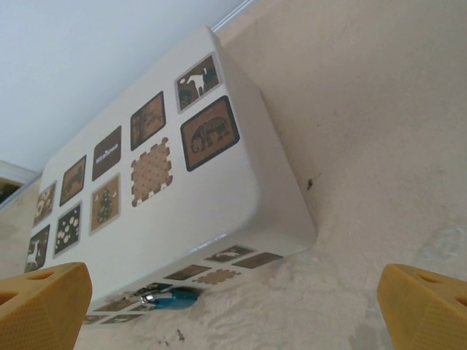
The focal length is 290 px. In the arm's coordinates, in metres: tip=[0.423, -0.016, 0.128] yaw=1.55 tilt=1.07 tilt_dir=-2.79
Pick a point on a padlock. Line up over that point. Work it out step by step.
Padlock: at (174, 298)
Spot straight below the gripper: (339, 300)
Offset right in the picture ≈ -0.111 m
Offset up in the picture ≈ 0.004 m
Picture right, in the arm's axes = (cos(yaw), sin(yaw)) = (cos(1.55), sin(1.55)) = (0.021, 1.000)
Picture up, in the arm's axes = (-sin(yaw), cos(yaw)) = (-1.000, 0.021)
Move = offset right × picture right + offset up × picture up = -0.111 × (0.021, 1.000) + 0.004 × (-1.000, 0.021) = (-0.006, -0.111) m
Target = tip + move = (0.423, -0.016) + (-0.006, -0.111) = (0.417, -0.127) m
Length of the move = √((-0.006)² + (-0.111)²) = 0.111 m
Lined up to begin with (within 0.02 m)? 0.111 ≥ 0.02, so no
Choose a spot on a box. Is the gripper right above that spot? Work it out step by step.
Box: at (204, 219)
Spot straight below the gripper: (339, 300)
Offset right in the picture ≈ -0.040 m
Offset up in the picture ≈ 0.036 m
Picture right, in the arm's axes = (cos(yaw), sin(yaw)) = (cos(1.55), sin(1.55)) = (0.021, 1.000)
Picture up, in the arm's axes = (-sin(yaw), cos(yaw)) = (-1.000, 0.021)
Move = offset right × picture right + offset up × picture up = -0.040 × (0.021, 1.000) + 0.036 × (-1.000, 0.021) = (-0.037, -0.039) m
Target = tip + move = (0.423, -0.016) + (-0.037, -0.039) = (0.386, -0.055) m
Length of the move = √((-0.037)² + (-0.039)²) = 0.054 m
Lined up (within 0.02 m)? 0.054 ≥ 0.02, so no
